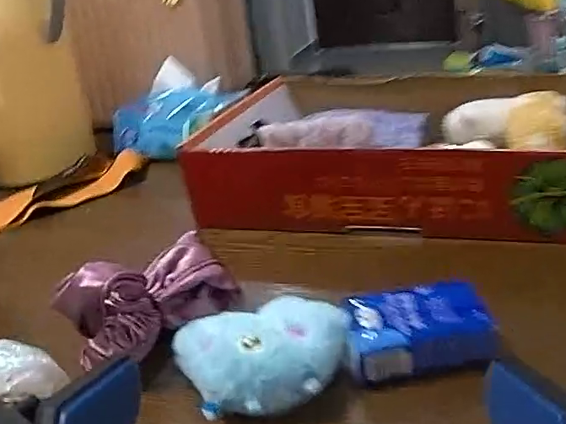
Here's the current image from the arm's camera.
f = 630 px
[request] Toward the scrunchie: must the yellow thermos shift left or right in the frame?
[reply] Right.
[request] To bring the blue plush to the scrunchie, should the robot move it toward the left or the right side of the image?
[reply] Left.
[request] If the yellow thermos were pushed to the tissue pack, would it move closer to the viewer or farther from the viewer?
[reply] Closer.
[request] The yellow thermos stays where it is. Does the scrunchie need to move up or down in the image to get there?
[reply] Up.
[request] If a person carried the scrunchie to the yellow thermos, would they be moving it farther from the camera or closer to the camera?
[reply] Farther.
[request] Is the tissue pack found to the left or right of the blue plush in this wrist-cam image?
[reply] Right.
